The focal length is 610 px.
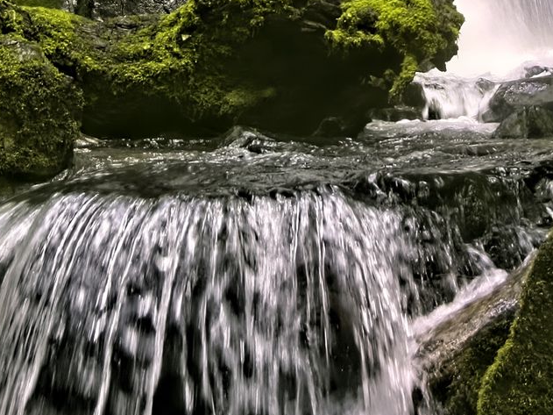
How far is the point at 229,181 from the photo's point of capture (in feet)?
13.9

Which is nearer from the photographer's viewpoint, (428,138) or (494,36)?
(428,138)

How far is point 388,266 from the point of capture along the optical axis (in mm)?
3463

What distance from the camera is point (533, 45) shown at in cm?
1354

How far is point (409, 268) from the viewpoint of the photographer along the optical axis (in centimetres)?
350

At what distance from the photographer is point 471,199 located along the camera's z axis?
153 inches

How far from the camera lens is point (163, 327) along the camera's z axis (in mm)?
3294

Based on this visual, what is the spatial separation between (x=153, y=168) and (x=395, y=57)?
2525 mm

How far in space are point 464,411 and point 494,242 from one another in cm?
154

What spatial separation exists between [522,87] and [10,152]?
6742 millimetres

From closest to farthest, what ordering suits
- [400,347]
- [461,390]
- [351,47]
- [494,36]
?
1. [461,390]
2. [400,347]
3. [351,47]
4. [494,36]

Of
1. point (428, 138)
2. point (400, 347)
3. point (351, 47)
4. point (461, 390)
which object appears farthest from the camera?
point (428, 138)

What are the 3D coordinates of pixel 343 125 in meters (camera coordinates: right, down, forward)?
(0.70, -0.85, 6.31)

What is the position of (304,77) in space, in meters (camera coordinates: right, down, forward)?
(0.27, -1.26, 5.88)

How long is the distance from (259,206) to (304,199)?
28 cm

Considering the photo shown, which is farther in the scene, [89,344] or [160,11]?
[160,11]

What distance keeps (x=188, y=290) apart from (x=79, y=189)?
131cm

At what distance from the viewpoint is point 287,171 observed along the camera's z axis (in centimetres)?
450

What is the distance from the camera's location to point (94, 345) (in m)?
3.31

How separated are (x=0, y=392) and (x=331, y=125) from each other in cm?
403

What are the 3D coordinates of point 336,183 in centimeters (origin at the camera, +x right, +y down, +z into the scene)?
(39, -16, 393)

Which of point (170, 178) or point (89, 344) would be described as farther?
point (170, 178)

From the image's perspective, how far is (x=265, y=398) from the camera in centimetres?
309
